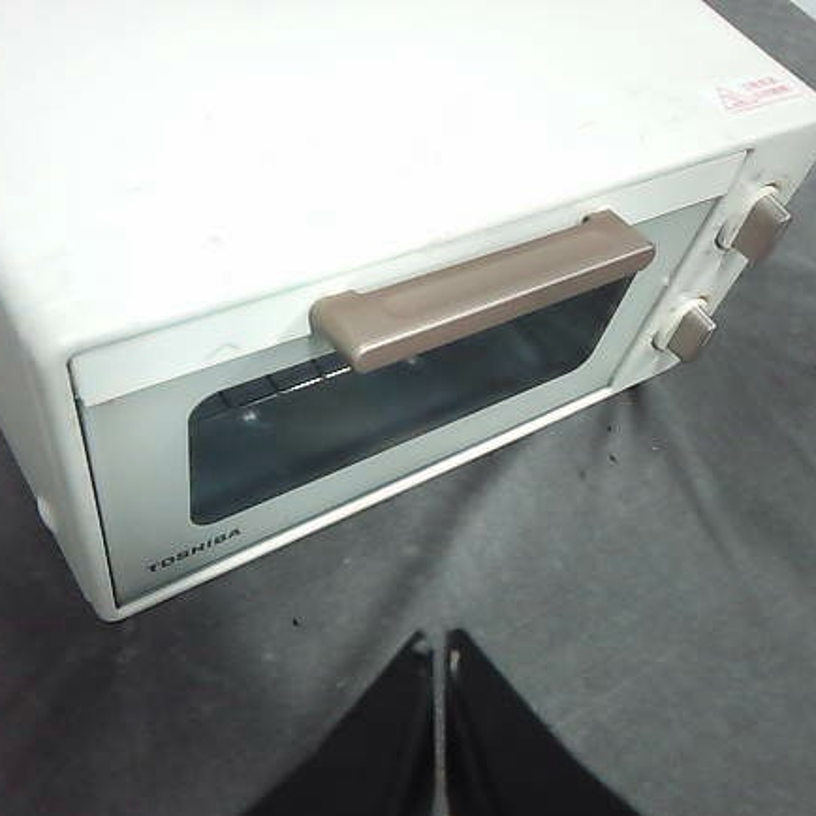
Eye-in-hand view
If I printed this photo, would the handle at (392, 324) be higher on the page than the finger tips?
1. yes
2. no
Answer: 1
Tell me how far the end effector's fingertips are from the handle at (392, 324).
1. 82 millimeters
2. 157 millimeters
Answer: 2
